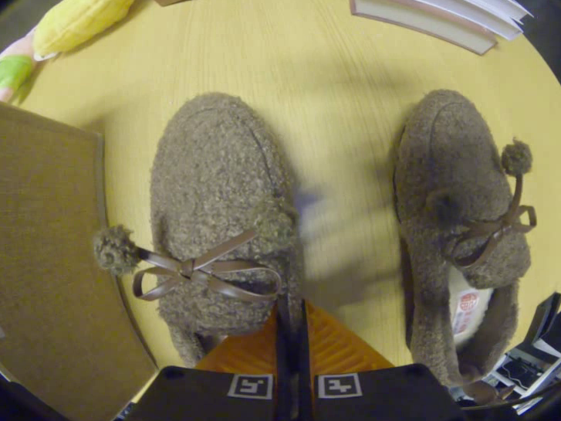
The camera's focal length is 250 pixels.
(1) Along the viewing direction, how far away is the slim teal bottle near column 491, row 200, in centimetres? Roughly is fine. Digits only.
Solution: no slim teal bottle in this image
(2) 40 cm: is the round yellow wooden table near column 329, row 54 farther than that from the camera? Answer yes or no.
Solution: no
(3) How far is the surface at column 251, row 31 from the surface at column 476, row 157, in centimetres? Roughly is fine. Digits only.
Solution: 22
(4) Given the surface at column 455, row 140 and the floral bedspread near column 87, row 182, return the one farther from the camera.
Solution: not in view
